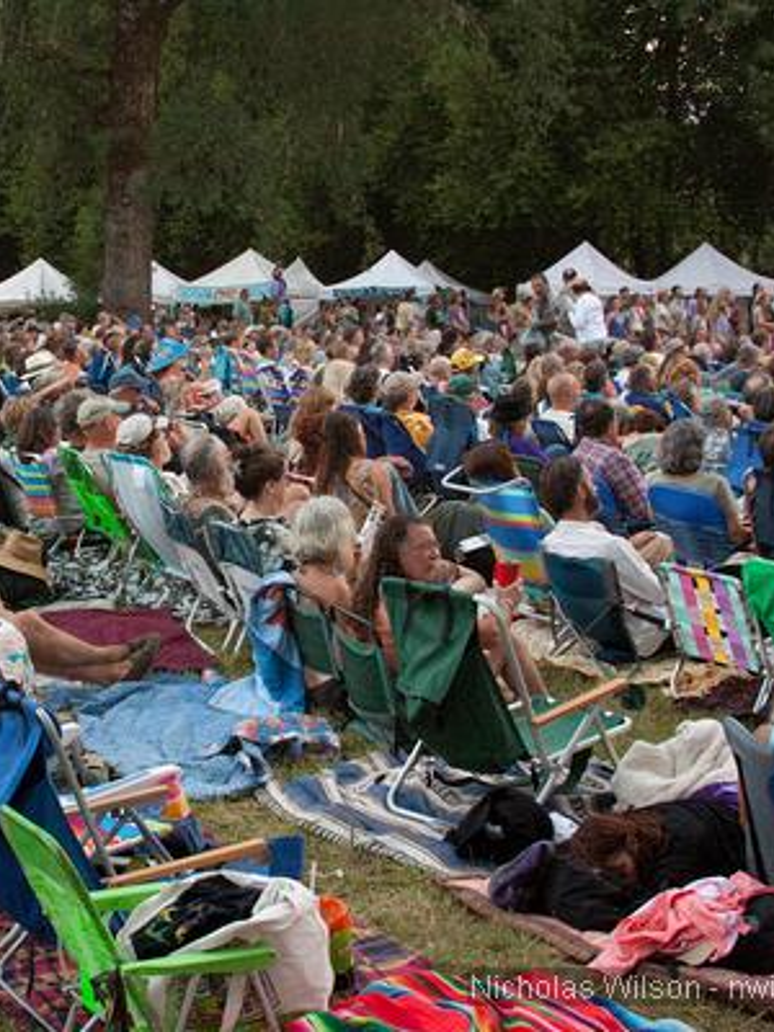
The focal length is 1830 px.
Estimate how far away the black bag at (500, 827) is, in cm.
587.5
